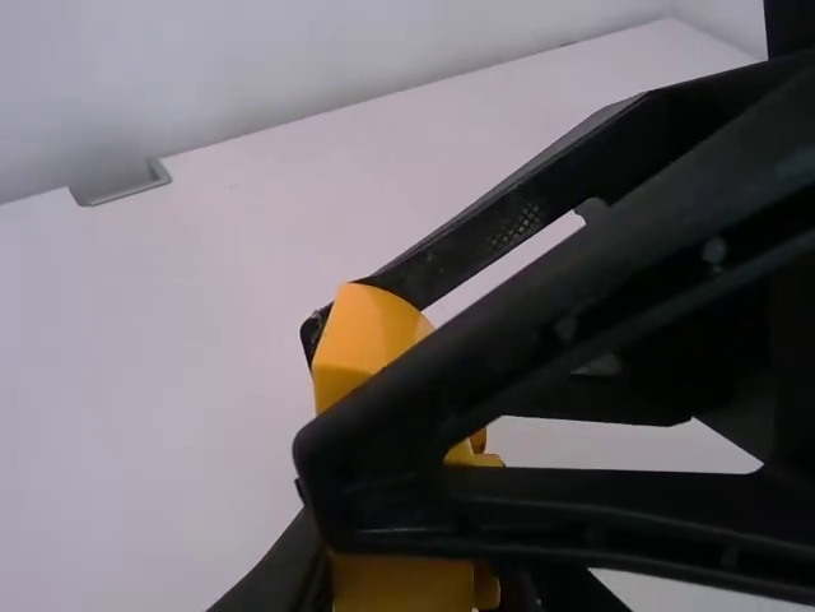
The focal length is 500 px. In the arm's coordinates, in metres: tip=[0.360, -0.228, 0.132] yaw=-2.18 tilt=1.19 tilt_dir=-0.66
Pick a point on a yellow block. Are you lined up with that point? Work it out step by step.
Yellow block: at (401, 583)
Where the gripper would land if lowered straight down: (420, 491)
Error right in the image ≈ -0.004 m
Error up in the image ≈ -0.019 m
Image right, in the arm's axes = (cos(yaw), sin(yaw)) = (cos(-2.18), sin(-2.18)) = (-0.572, -0.820)
Image up, in the arm's axes = (-sin(yaw), cos(yaw)) = (0.820, -0.572)
Move = error right × image right + error up × image up = -0.004 × (-0.572, -0.820) + (-0.019) × (0.820, -0.572) = (-0.013, 0.014) m
Target = tip + move = (0.360, -0.228) + (-0.013, 0.014) = (0.347, -0.214) m
Length of the move = √((-0.013)² + 0.014²) = 0.019 m
Lined up (within 0.02 m)? 0.019 < 0.02, so yes
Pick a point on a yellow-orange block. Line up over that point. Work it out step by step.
Yellow-orange block: at (364, 335)
Where the gripper would land if lowered straight down: (420, 491)
Error right in the image ≈ -0.012 m
Error up in the image ≈ 0.009 m
Image right, in the arm's axes = (cos(yaw), sin(yaw)) = (cos(-2.18), sin(-2.18)) = (-0.572, -0.820)
Image up, in the arm's axes = (-sin(yaw), cos(yaw)) = (0.820, -0.572)
Move = error right × image right + error up × image up = -0.012 × (-0.572, -0.820) + 0.009 × (0.820, -0.572) = (0.014, 0.005) m
Target = tip + move = (0.360, -0.228) + (0.014, 0.005) = (0.374, -0.223) m
Length of the move = √(0.014² + 0.005²) = 0.015 m
Lined up already (within 0.02 m)? 0.015 < 0.02, so yes
